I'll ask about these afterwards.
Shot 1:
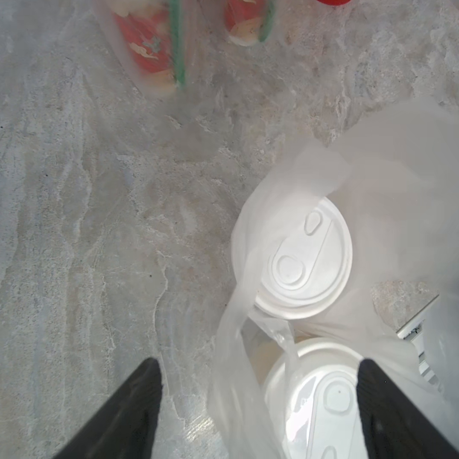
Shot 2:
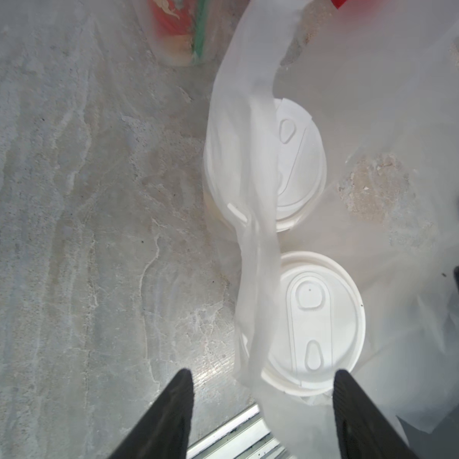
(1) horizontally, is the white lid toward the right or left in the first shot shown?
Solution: right
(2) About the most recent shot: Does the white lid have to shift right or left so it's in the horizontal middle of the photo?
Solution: left
